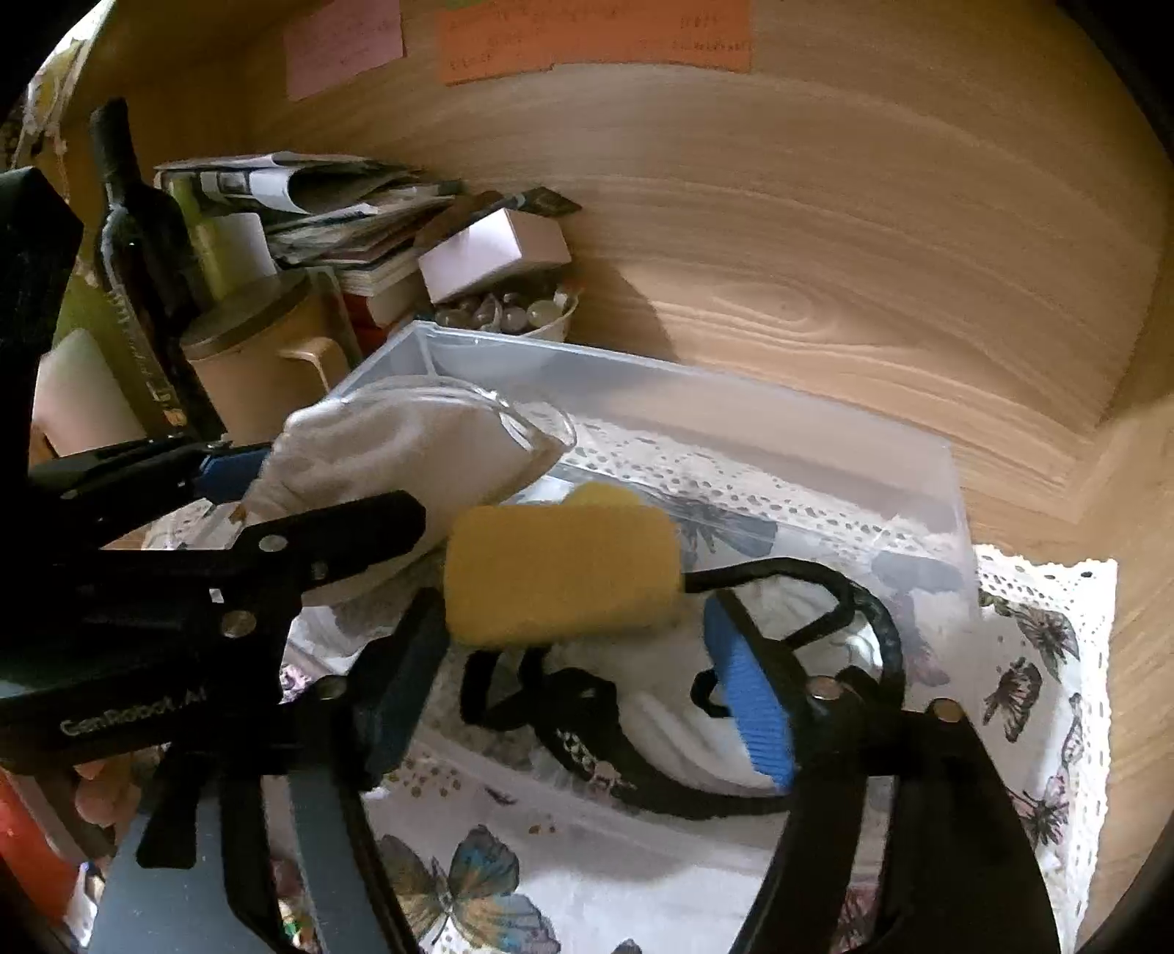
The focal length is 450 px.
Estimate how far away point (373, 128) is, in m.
0.249
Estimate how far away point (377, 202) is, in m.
0.222
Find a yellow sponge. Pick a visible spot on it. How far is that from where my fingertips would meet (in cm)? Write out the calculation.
Where the fingertips would meet: pixel (578, 611), depth ≈ 12.9 cm
Yellow sponge: pixel (532, 574), depth ≈ 10.8 cm
Ahead = object depth - fingertip depth = 10.8 - 12.9 = -2.1 cm
Right of the fingertips ≈ -1.1 cm
Down from the fingertips ≈ -1.5 cm
Straight-line distance = √(ahead² + right² + down²) = √((-2.1)² + (-1.1)² + (-1.5)²) = 2.8 cm
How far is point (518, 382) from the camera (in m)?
0.232
